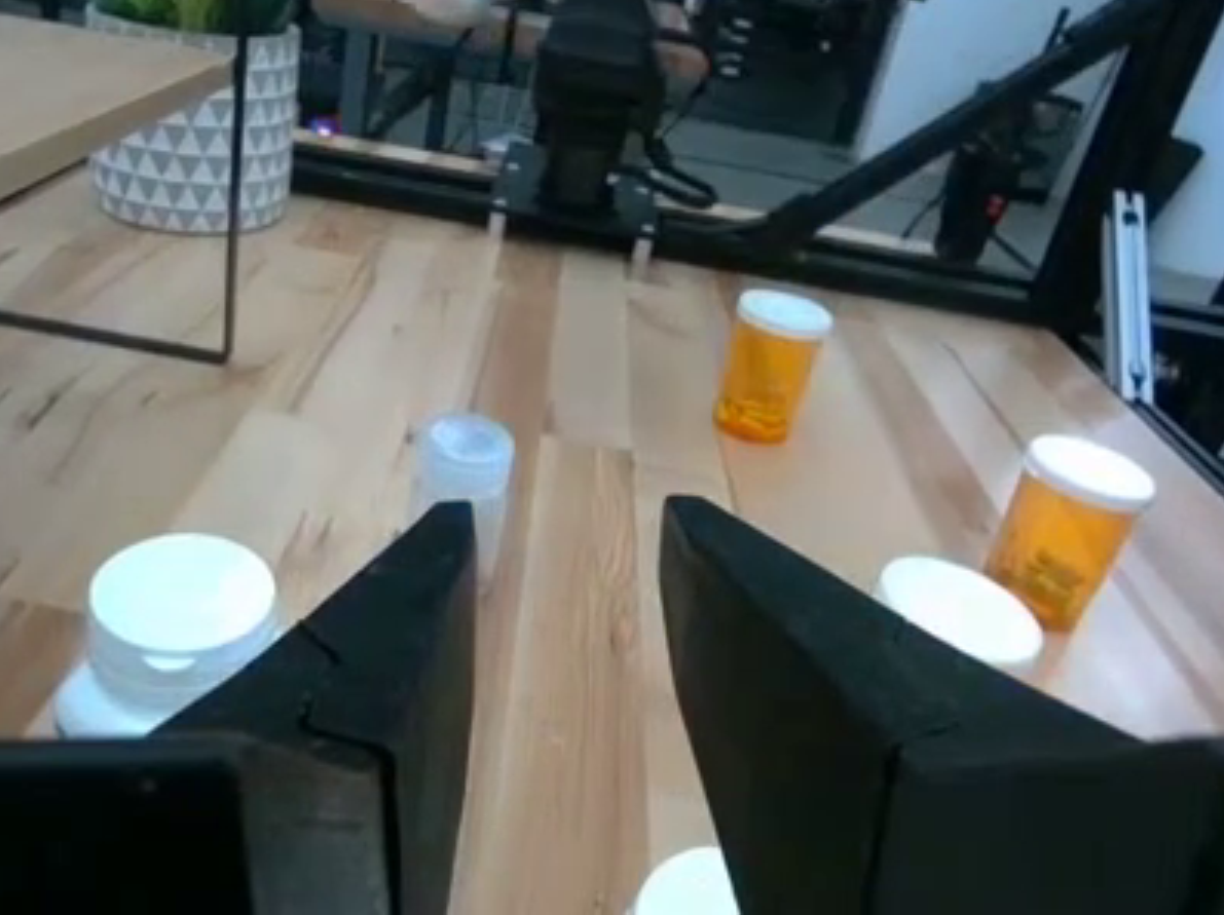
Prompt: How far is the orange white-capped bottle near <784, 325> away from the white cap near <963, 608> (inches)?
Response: 8

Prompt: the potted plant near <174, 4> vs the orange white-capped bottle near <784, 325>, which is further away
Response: potted plant

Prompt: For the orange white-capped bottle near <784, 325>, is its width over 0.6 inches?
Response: yes

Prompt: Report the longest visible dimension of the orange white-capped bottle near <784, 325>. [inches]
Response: 3

